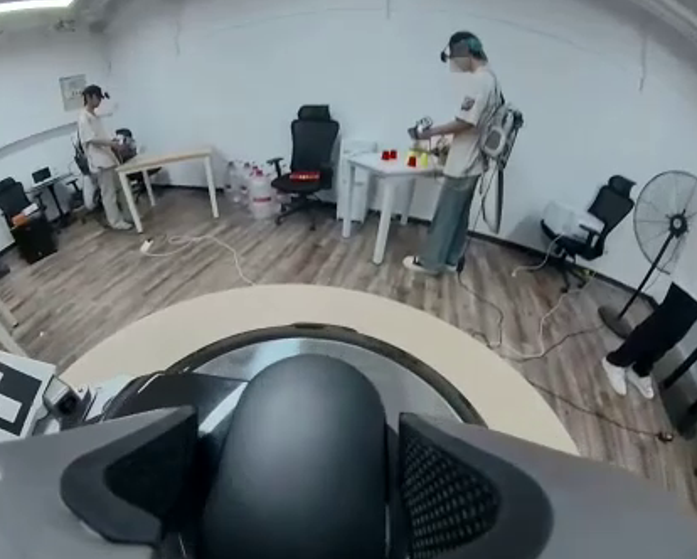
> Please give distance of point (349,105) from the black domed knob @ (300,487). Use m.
3.00 meters
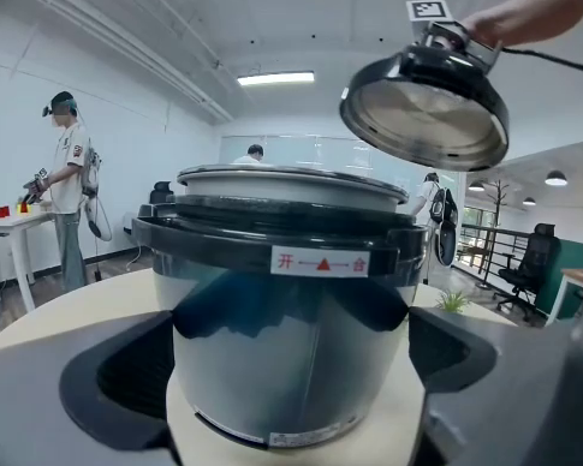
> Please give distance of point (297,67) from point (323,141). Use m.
1.58 meters
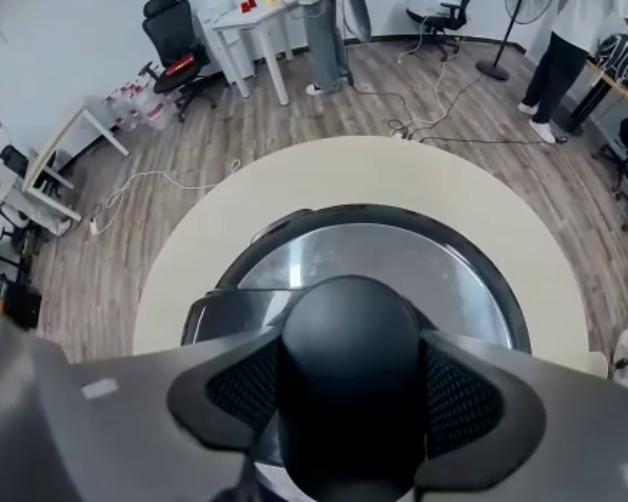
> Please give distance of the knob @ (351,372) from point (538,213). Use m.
1.74 meters
